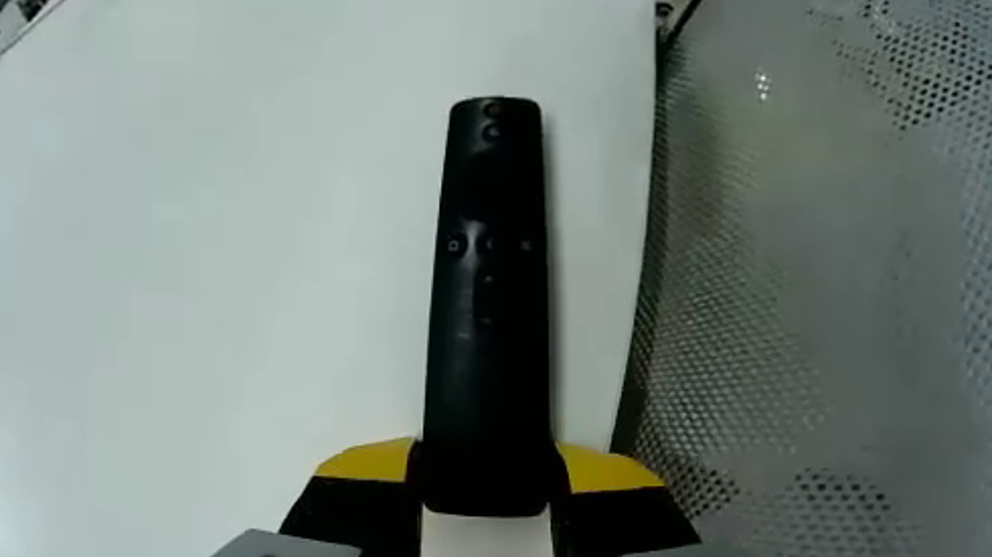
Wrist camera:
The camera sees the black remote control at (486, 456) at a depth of 10 centimetres.
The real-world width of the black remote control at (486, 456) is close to 3 centimetres.
